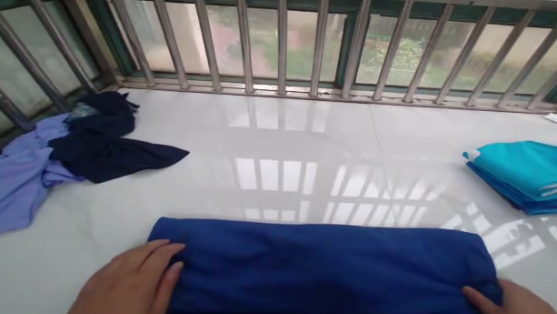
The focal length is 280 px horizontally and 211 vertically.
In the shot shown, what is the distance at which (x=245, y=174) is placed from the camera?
142.3cm

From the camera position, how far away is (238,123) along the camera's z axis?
3.397ft

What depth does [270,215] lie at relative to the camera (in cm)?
186.8

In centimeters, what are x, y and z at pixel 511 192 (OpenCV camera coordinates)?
(47.3, 10.1, 56.4)

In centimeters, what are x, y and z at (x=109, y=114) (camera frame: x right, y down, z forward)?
(-42.5, -14.8, 77.6)

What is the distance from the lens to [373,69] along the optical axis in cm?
502.5

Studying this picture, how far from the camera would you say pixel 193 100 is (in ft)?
3.035

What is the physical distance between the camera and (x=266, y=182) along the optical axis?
1490mm

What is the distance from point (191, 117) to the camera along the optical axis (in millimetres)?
1016

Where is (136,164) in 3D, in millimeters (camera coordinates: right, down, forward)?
(-298, 13, 691)

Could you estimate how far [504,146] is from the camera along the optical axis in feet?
2.033

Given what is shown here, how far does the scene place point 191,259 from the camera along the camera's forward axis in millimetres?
524
